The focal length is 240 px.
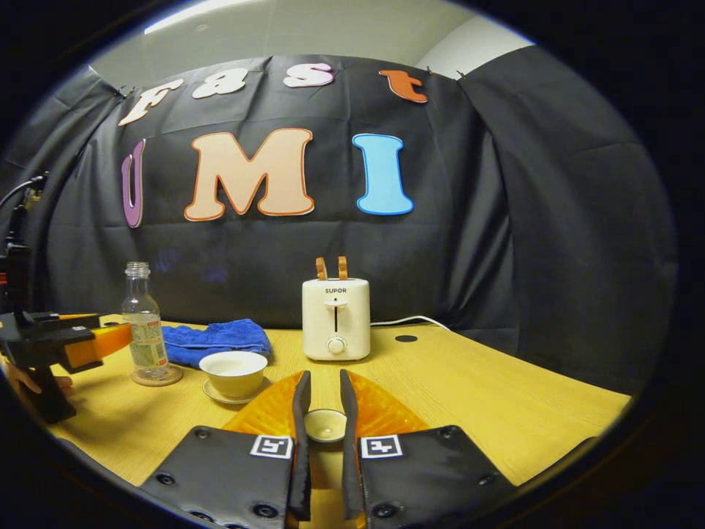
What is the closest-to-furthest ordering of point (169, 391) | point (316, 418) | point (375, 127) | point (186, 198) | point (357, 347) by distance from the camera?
point (316, 418), point (169, 391), point (357, 347), point (186, 198), point (375, 127)

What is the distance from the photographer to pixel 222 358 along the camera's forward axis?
0.26 metres

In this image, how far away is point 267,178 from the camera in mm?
579

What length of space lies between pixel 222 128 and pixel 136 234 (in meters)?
0.48

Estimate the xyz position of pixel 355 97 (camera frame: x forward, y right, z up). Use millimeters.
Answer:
(639, 33, 683)

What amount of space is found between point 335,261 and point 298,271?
4.09 inches

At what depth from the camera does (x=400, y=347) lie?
1.577 ft

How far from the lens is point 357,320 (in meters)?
0.40

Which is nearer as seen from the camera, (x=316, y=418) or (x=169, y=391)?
(x=316, y=418)

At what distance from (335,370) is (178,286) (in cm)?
54.1

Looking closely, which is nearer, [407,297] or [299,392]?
[299,392]

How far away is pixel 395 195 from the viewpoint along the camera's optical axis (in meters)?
0.65

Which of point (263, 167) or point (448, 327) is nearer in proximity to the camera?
point (263, 167)

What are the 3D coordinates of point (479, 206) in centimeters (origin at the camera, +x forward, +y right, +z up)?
(65.3, 41.1, 21.2)

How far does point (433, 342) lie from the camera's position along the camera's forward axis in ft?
1.64

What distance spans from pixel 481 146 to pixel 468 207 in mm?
309

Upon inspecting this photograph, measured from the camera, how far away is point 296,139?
595 mm

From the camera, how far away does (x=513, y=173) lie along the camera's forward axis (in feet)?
1.91

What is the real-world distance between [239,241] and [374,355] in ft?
1.54

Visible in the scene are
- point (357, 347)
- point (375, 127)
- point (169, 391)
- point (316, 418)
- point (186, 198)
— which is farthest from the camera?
point (375, 127)

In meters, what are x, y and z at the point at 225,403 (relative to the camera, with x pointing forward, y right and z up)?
(0.213, -0.155, -0.201)

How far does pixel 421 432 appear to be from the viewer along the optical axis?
6.3cm

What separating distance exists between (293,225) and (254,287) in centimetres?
22.3
